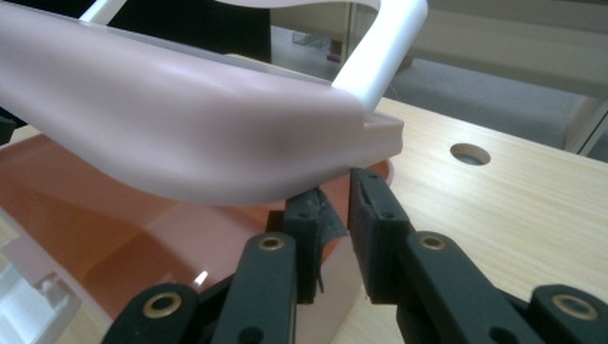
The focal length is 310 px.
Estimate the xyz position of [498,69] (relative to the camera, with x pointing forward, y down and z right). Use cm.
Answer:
(131.2, -43.9, 83.1)

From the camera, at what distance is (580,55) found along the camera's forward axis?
1127 millimetres

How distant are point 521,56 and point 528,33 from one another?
3.41 inches

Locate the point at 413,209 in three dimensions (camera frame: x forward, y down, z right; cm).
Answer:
(32.7, 3.9, 11.7)

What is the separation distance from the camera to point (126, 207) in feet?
0.925

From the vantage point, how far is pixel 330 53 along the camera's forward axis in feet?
6.623

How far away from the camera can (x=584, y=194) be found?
1.141 ft

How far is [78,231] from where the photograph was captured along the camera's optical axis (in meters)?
0.252

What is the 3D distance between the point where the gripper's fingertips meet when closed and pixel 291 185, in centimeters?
2.9

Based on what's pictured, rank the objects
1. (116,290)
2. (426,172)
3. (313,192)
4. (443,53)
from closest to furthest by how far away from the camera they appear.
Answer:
(313,192) < (116,290) < (426,172) < (443,53)

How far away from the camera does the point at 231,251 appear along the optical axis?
279mm

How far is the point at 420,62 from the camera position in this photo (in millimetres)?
2198

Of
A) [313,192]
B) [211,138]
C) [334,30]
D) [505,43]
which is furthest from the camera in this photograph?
[334,30]

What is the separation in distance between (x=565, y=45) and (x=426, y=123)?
1107 millimetres

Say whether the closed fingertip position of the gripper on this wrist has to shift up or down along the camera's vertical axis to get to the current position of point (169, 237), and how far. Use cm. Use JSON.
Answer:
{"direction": "down", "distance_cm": 5.3}

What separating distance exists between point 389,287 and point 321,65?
6.781 feet

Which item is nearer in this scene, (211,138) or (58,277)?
(211,138)

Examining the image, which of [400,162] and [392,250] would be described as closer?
[392,250]

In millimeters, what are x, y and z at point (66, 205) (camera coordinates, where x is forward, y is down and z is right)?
(241, 26, -185)

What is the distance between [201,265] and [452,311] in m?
0.253

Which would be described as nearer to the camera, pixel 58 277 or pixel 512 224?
pixel 58 277

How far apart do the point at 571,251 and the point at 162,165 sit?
0.364 metres

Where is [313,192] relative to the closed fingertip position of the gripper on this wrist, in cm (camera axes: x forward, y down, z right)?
(-2.0, -0.2, -0.6)

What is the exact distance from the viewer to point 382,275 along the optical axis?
7.7cm

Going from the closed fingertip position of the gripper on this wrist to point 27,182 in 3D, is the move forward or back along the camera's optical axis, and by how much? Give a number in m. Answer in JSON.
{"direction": "forward", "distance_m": 0.106}

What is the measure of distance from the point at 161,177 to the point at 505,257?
31.2 centimetres

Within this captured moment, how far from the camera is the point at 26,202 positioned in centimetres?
21.6
